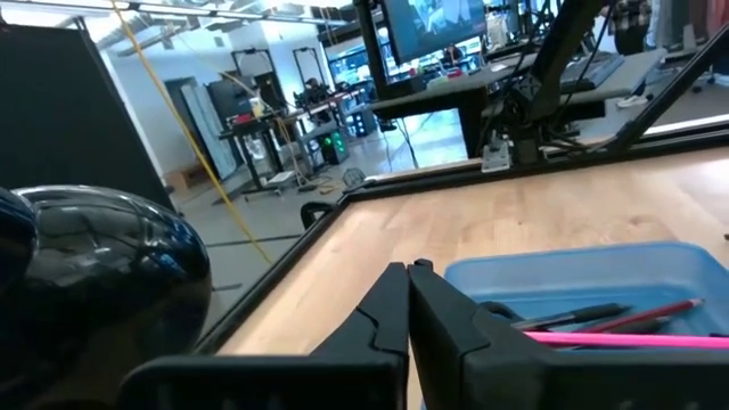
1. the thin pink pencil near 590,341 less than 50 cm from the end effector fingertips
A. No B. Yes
B.
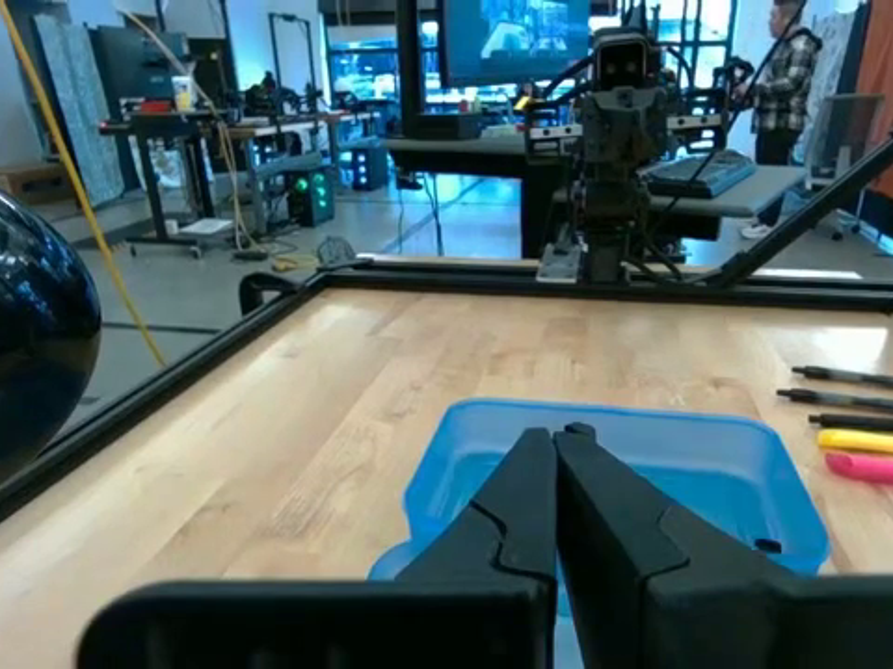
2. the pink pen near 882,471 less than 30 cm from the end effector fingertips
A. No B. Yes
A.
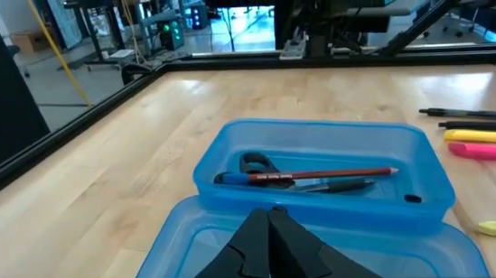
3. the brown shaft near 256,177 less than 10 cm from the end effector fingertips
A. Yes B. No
B.
